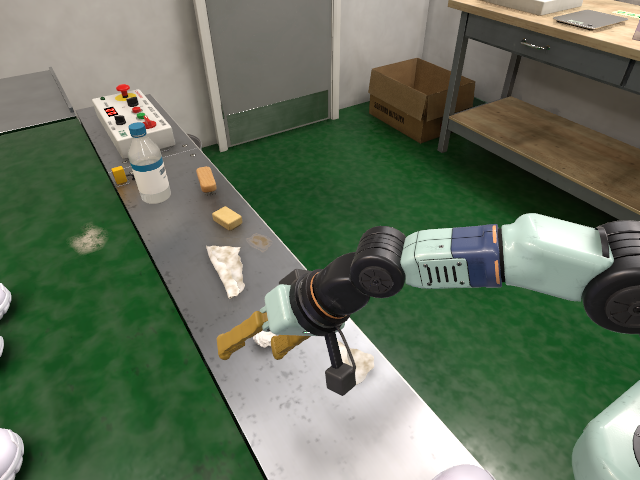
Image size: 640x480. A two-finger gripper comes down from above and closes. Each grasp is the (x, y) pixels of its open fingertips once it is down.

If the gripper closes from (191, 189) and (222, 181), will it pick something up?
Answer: Yes

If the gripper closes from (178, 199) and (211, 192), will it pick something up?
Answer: No

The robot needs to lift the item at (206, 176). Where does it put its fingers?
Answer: [[196, 186], [218, 182]]

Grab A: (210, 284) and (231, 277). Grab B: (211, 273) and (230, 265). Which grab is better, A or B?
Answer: B

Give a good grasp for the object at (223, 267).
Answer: [[211, 274], [231, 267]]

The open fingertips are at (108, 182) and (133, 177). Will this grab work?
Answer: Yes

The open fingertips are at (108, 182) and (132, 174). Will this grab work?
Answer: Yes

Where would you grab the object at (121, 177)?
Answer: [[110, 181], [130, 176]]

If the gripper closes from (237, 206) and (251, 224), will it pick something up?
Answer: No

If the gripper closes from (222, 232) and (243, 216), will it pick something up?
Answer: Yes

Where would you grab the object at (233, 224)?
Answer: [[222, 233], [240, 212]]

